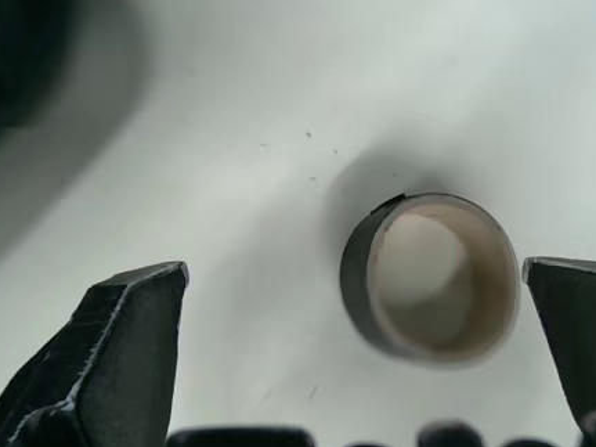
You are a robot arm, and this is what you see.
* **the point at 288,305 depth from viewpoint:** 15 cm
* **measured distance the small tape roll at 429,276 to the point at 170,274:** 9 cm
* **the point at 170,274 distance to camera:** 10 cm
* **the point at 349,172 z-depth:** 17 cm
